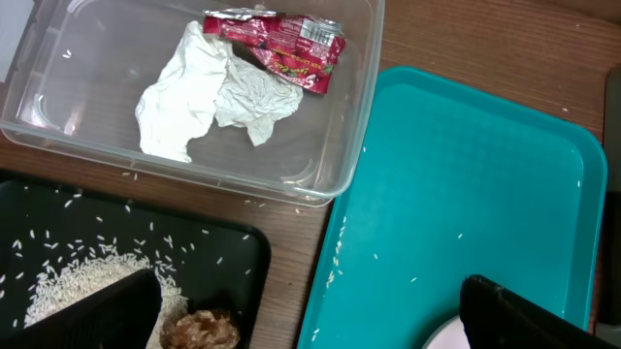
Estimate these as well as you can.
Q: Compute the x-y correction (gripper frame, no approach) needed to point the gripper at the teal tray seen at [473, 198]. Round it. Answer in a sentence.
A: Aligning the claw with the teal tray seen at [473, 198] in the gripper frame takes 18 cm right and 11 cm down.
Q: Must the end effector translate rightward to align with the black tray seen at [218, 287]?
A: No.
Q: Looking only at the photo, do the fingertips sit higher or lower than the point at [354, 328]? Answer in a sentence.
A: The fingertips are higher in the photo.
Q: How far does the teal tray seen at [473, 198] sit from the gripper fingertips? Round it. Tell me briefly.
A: About 32 cm from the teal tray seen at [473, 198].
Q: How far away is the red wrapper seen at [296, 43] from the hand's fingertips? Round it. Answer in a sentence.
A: Distance is 28 cm.
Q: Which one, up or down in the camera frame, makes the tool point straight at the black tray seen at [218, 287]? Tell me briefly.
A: Looks like down.
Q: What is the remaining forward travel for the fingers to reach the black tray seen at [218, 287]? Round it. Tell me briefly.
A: Still 15 cm.
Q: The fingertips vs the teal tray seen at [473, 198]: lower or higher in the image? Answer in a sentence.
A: In the image, the fingertips appear lower than the teal tray seen at [473, 198].
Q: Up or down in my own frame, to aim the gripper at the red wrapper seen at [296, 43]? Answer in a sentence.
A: In the gripper's own frame, the vertical direction toward the red wrapper seen at [296, 43] is up.
